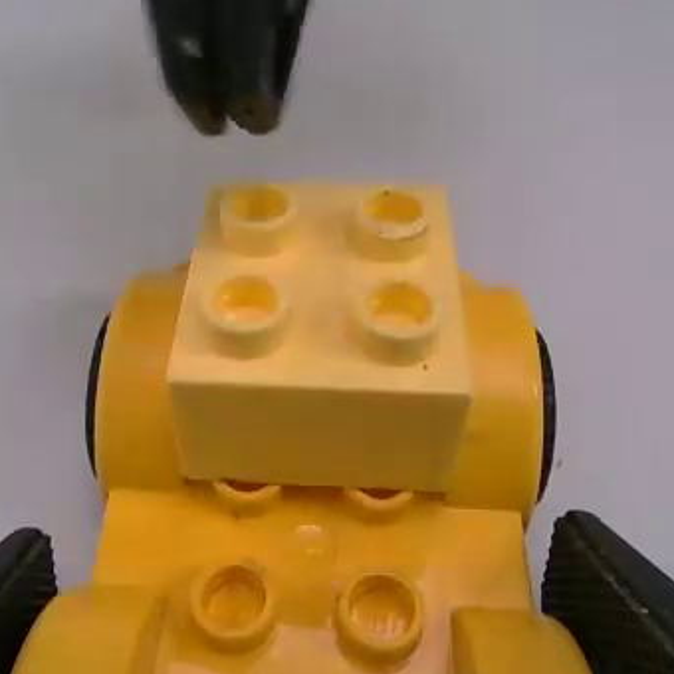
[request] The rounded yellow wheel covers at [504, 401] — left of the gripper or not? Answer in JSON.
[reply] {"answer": false}
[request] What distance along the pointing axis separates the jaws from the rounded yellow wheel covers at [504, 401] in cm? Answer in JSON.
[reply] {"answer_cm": 0.8}
